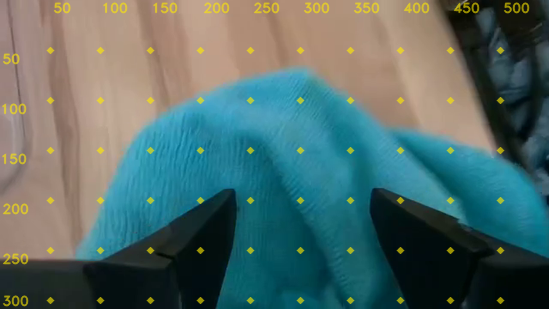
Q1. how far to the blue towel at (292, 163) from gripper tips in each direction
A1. Left 0.4 centimeters, up 1.5 centimeters, forward 0.7 centimeters.

